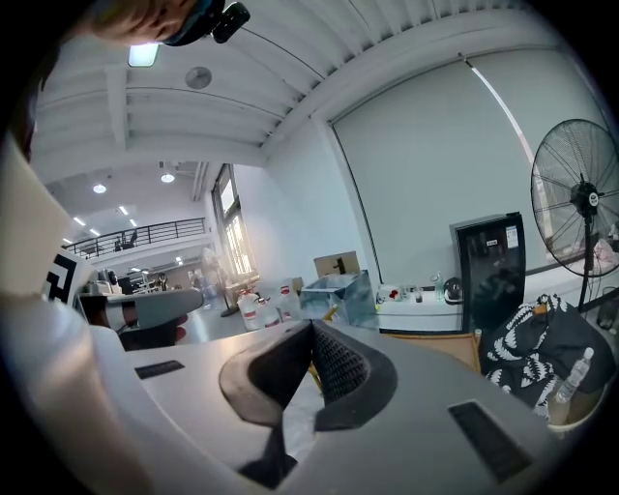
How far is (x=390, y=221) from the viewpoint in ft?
4.472

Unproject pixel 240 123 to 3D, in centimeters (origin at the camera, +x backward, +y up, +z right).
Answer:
(-144.8, 165.4, -94.2)

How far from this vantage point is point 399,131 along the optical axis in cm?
106.5

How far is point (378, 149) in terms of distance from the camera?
1257mm

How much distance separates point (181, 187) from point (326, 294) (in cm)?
754.0

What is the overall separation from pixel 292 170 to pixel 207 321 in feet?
10.781

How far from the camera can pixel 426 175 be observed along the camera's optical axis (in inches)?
40.76

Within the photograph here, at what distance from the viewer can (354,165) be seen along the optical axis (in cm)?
148.3

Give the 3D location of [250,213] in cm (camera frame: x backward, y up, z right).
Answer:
(-282.1, 73.1, -127.6)

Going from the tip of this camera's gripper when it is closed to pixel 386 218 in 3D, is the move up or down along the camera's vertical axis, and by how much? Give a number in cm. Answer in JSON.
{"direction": "up", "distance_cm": 36.8}

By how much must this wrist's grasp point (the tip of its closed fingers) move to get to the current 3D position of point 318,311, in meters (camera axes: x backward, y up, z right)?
(-1.095, -0.496, 0.066)

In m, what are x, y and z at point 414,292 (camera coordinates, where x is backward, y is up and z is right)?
(-1.230, -0.433, 1.010)

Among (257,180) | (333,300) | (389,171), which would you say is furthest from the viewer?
(257,180)

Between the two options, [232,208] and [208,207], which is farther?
[208,207]

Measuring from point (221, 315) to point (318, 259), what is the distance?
243.6 cm

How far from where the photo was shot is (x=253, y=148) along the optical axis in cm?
196.5

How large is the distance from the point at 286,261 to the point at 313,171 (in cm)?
137.9

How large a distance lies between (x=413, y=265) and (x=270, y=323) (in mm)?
1672

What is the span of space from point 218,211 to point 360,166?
566.0 centimetres

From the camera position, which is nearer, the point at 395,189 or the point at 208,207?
the point at 395,189

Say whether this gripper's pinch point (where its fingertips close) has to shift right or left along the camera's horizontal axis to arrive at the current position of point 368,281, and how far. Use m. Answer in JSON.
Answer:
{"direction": "right", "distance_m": 0.554}

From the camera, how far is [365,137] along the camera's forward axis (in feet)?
4.305

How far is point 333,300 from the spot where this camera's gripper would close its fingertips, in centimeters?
103.6

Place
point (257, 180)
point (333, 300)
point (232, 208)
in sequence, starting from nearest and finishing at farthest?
point (333, 300) < point (257, 180) < point (232, 208)

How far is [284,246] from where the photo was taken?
2.241 metres

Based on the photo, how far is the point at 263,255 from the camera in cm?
274.0
